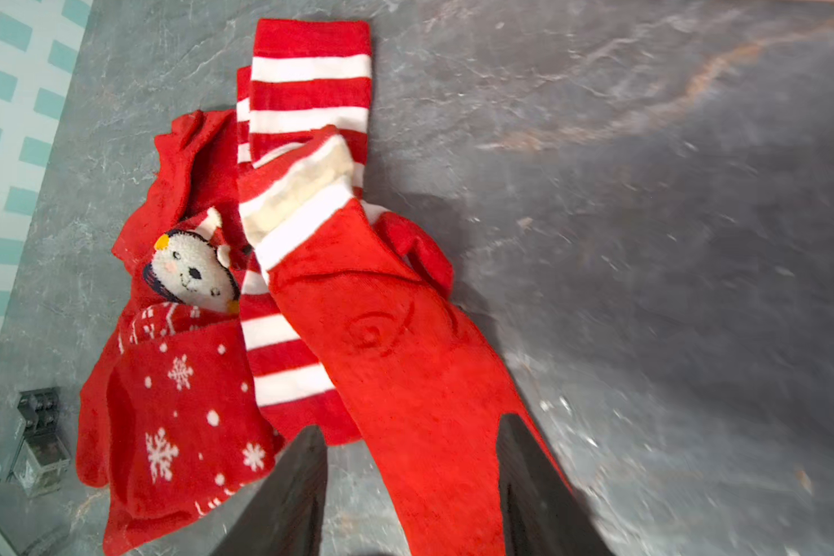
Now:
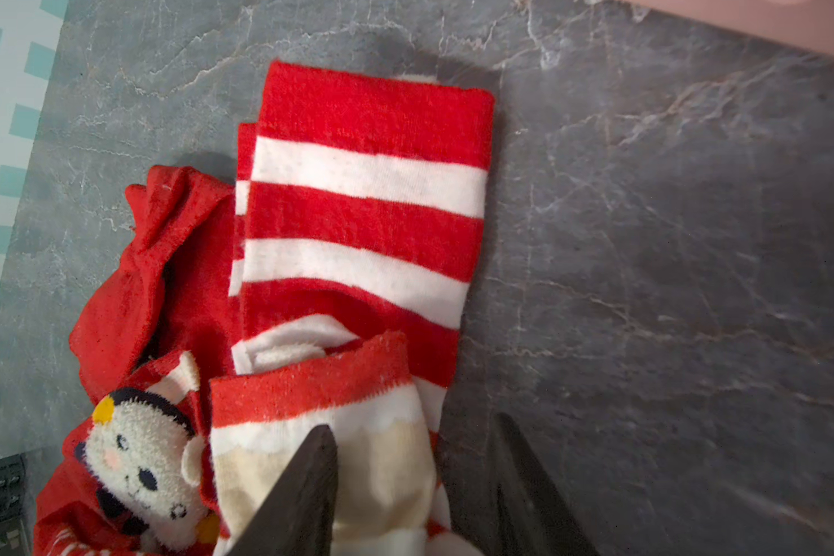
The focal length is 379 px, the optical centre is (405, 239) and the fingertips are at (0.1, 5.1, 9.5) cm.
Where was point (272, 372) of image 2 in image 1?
[272, 160]
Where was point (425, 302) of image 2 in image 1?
[348, 123]
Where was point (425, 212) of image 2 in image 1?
[343, 81]
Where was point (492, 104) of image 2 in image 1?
[368, 27]
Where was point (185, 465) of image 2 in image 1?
[220, 256]
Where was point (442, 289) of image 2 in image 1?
[355, 114]
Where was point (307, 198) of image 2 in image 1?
[281, 87]
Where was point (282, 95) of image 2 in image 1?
[266, 37]
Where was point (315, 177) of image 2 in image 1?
[285, 76]
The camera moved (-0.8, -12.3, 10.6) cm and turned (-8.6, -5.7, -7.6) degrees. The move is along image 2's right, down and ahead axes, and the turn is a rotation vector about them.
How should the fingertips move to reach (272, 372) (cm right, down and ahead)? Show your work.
Match in image 1: (272, 160)
Lens distortion: small, but non-square pixels can throw off triangulation
Depth by eye ≈ 11.3 cm
Right of the camera ≈ -4.0 cm
Down from the camera ≈ 3.7 cm
Offset = (right, down, depth) - fingertips = (-4.0, 3.7, 11.3) - (0.1, 5.1, 9.5) = (-4.1, -1.4, 1.8) cm
Is that point where the fingertips would close? no
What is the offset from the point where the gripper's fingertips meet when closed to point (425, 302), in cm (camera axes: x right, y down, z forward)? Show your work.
Match in image 1: (348, 123)
Lens distortion: small, but non-square pixels can throw off triangulation
Depth by eye ≈ 11.9 cm
Right of the camera = (x - centre x) × depth / focal length = (425 - 405) × 11.9 / 379 = 0.6 cm
Down from the camera = (y - centre y) × depth / focal length = (302 - 239) × 11.9 / 379 = 2.0 cm
Offset = (right, down, depth) - fingertips = (0.6, 2.0, 11.9) - (0.1, 5.1, 9.5) = (0.5, -3.1, 2.4) cm
Is that point where the fingertips would close? no
